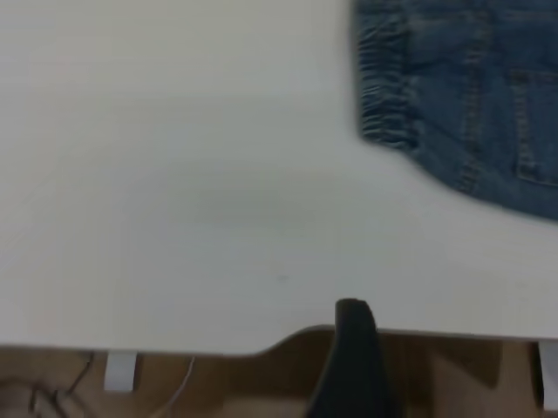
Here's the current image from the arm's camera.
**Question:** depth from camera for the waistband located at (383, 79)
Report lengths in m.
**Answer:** 0.456 m

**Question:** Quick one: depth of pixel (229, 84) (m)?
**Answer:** 0.473 m

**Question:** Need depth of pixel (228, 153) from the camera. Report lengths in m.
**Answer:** 0.448 m

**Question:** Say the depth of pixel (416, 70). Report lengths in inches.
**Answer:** 18.0 in

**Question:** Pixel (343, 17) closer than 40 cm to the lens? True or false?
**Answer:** False

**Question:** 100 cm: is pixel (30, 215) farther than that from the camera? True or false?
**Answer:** False

